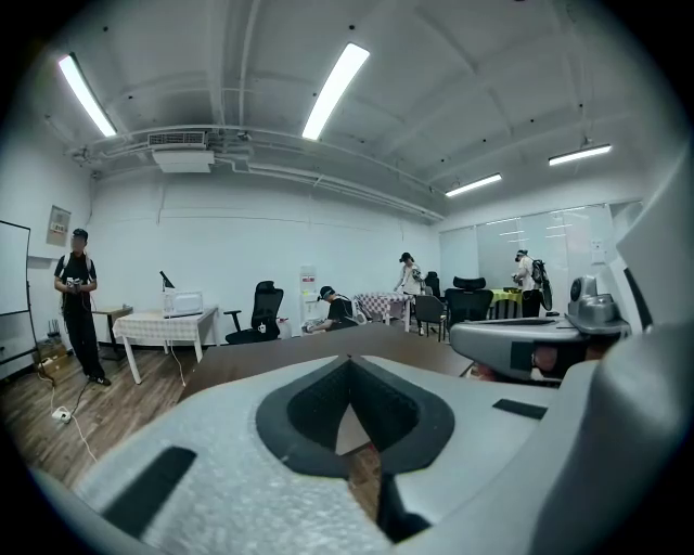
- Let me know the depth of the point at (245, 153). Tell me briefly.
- About 1.8m.
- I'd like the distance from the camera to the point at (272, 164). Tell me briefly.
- Its depth is about 2.0m.
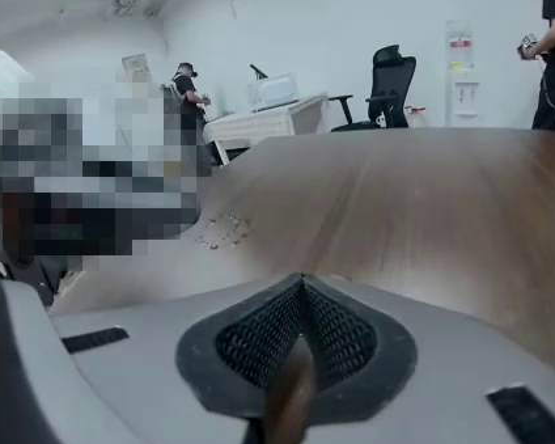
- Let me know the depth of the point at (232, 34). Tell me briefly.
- About 1.9m.
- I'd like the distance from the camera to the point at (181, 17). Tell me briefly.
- Its depth is about 2.0m.
